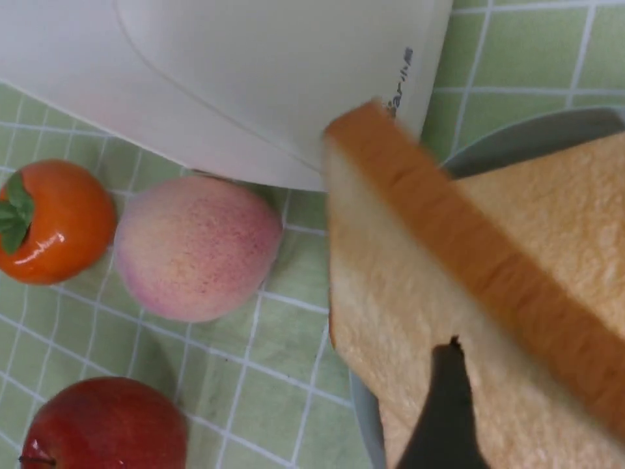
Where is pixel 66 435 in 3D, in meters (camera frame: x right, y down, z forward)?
(-0.120, 0.099, 0.302)

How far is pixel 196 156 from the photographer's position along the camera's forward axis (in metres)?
0.28

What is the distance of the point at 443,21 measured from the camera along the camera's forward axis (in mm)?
267

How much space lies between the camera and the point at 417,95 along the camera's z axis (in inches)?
10.14

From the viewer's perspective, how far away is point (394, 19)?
23.5cm

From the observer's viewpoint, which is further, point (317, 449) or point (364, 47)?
point (317, 449)

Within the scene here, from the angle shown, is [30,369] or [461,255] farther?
[30,369]

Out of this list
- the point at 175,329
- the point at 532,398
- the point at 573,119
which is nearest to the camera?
the point at 532,398

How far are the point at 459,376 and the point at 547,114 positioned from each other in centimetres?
16.3

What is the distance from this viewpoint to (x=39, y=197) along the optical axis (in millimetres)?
393

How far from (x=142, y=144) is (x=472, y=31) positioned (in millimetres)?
166

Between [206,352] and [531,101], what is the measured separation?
22.7 cm

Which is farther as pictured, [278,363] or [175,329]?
[175,329]

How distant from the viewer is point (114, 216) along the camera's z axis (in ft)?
1.40

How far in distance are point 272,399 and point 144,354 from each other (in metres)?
0.11

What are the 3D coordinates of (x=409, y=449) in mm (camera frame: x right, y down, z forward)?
(14, 31, 83)

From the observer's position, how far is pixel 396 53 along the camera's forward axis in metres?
0.24

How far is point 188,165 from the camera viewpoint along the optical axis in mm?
303

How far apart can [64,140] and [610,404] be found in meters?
0.49

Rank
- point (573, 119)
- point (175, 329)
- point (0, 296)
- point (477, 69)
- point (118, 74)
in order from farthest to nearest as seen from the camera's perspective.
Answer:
1. point (0, 296)
2. point (175, 329)
3. point (477, 69)
4. point (573, 119)
5. point (118, 74)

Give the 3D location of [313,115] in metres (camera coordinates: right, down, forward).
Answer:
(0.000, -0.043, 0.216)

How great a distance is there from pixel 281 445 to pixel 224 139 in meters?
0.17

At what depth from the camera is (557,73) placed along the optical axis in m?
0.25
